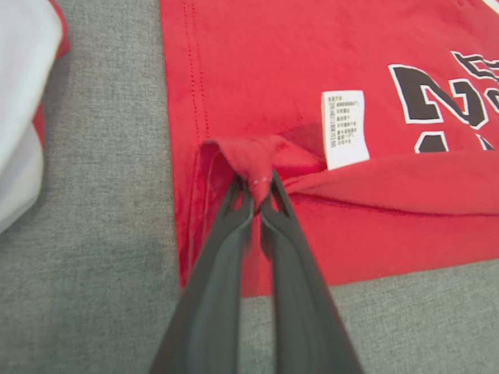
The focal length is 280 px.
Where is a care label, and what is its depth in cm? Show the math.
Position in the image: (344, 128)
Edges: (340, 90), (348, 165)
Apparent size = √((348 - 340)² + (165 - 90)²) = 75 px
Real size ≈ 3.3 cm
Distance = focal length · real size / apparent size = 280 · 3.3 / 75 = 12.3 cm
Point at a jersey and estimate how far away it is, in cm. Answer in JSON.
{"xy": [282, 39], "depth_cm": 15.9}
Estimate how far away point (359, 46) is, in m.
0.176
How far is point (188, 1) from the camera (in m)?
0.146
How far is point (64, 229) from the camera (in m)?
0.101
